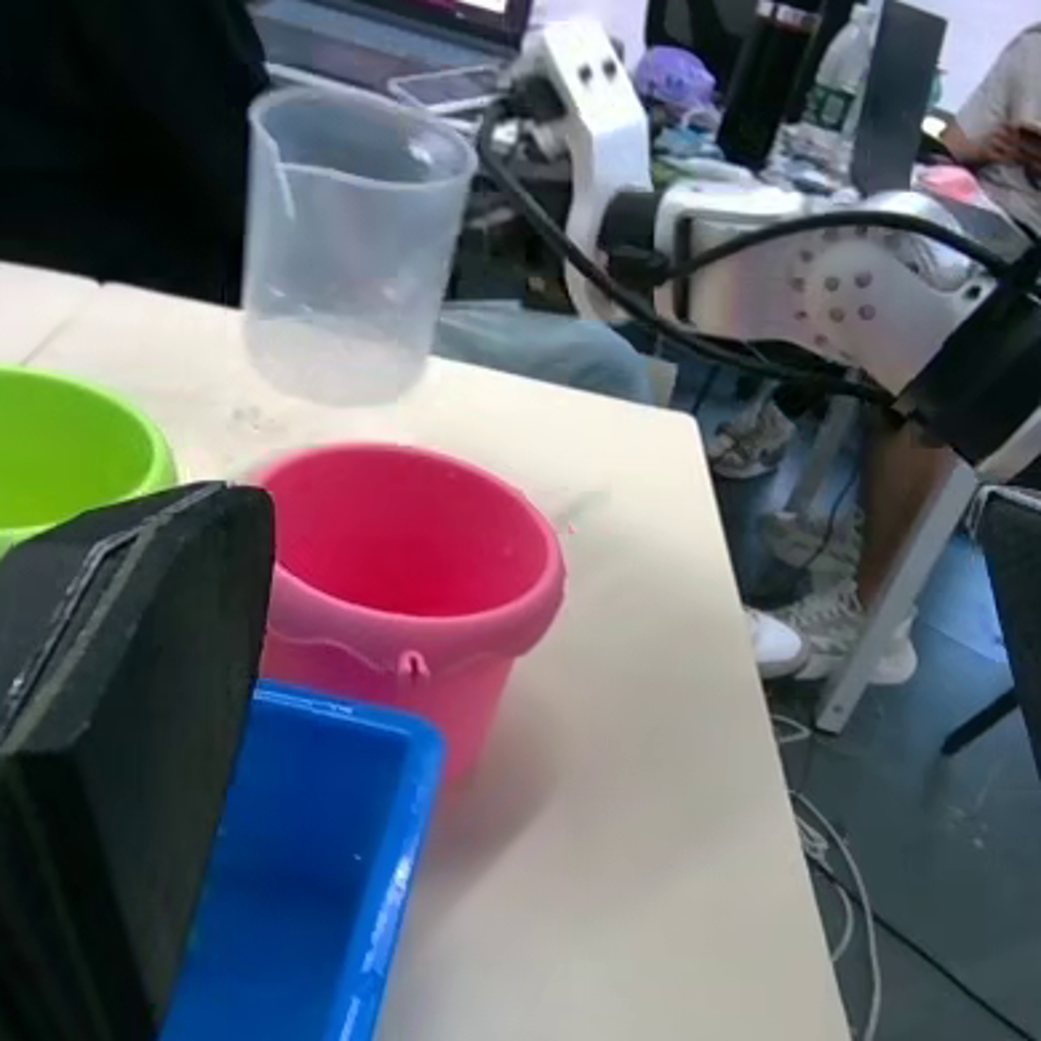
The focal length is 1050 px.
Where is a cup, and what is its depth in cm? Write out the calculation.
Pixel: (359, 241)
Opposite edges: (247, 244), (453, 251)
Size in pixels = √((453 - 247)² + (251 - 244)²) = 206 px
Actual size ≈ 8.3 cm
Depth = focal length · actual size / size in pixels = 1050 · 8.3 / 206 = 42.3 cm
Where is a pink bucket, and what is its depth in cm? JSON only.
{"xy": [417, 569], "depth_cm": 37.9}
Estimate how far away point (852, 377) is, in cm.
40.4
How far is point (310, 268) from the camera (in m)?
0.405
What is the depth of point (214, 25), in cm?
85.6
